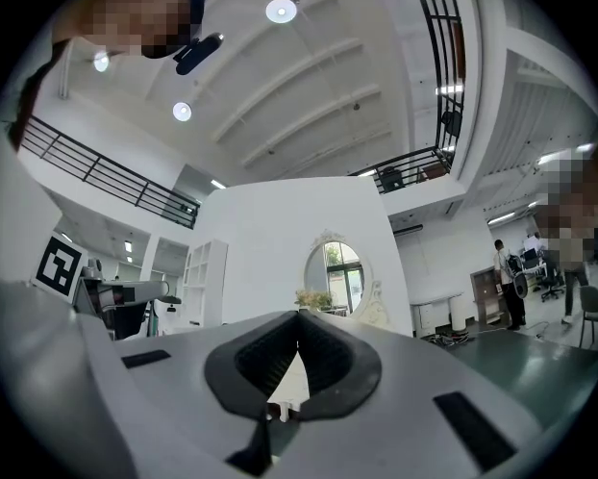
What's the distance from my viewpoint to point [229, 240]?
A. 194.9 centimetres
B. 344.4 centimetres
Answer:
A
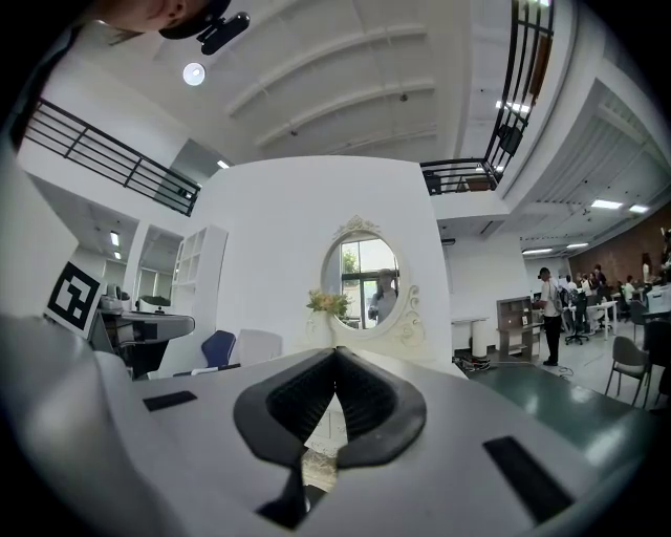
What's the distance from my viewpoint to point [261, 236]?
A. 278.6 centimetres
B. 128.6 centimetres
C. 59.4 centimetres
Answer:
B
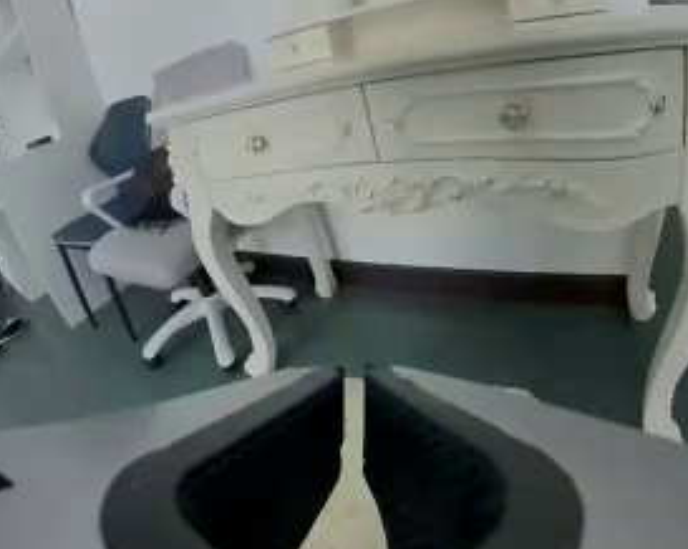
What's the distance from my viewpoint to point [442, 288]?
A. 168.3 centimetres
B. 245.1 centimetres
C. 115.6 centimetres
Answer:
C
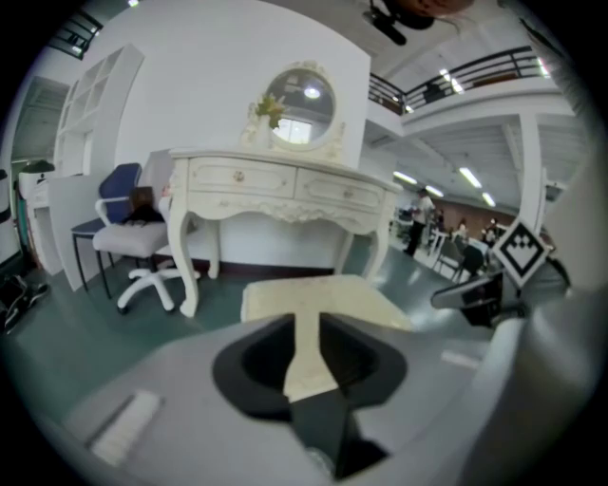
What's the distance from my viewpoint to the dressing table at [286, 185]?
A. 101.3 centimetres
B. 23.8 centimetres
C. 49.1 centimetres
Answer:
C
